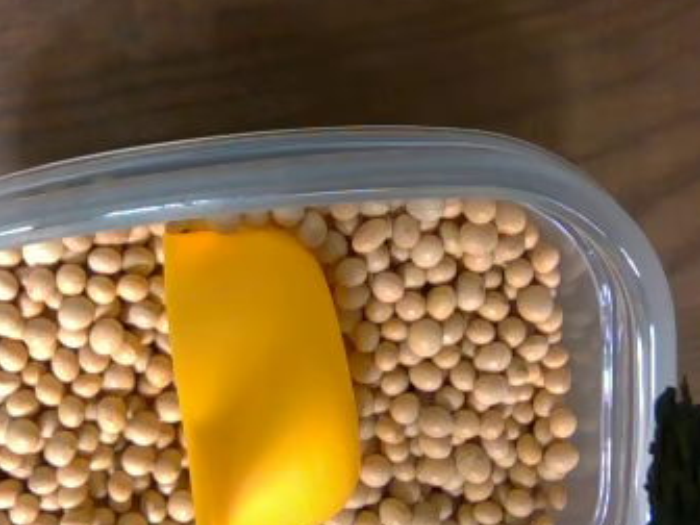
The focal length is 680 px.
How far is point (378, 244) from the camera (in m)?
0.136
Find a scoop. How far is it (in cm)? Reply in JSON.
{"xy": [257, 338], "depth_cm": 12.9}
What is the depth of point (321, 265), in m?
0.138
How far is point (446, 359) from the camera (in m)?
0.144
